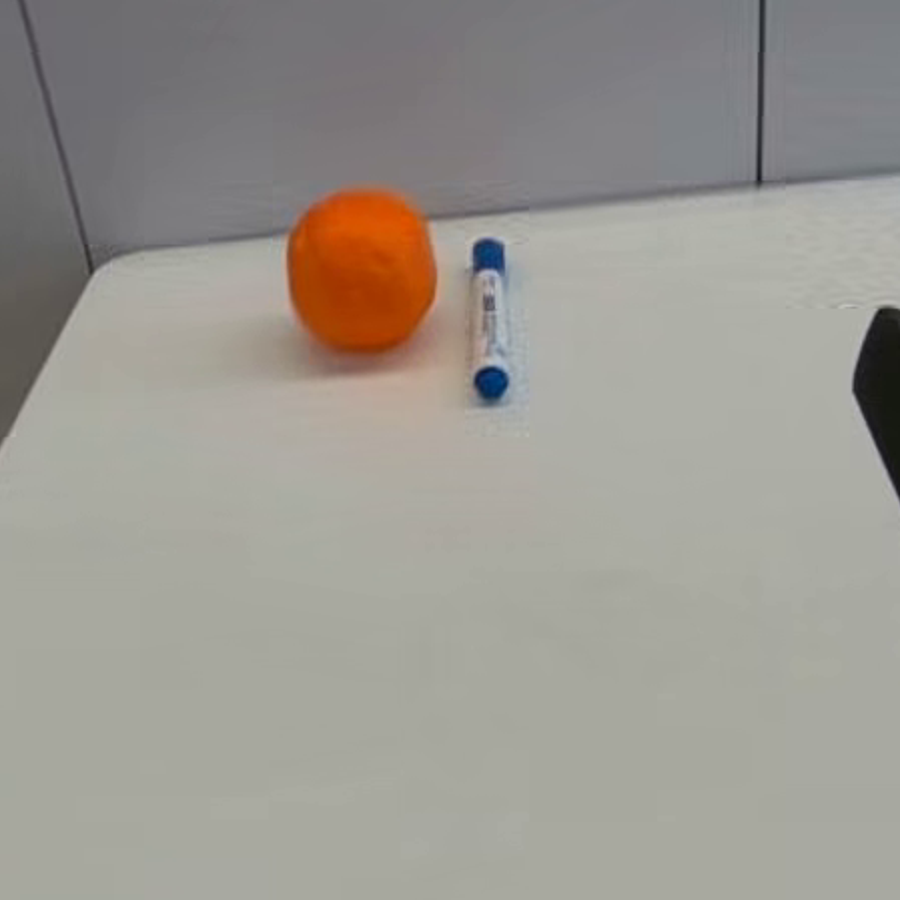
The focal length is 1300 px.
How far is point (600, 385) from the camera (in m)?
0.588
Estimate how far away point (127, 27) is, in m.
0.729
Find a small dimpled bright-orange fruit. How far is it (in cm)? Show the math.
Location: (365, 275)
Edges: (361, 189), (361, 351)
Apparent size = 351 - 189 = 162 px
Actual size: about 7.8 cm
Distance = focal length * actual size / apparent size = 1300 * 7.8 / 162 = 62.6 cm
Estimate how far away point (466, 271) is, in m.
0.708
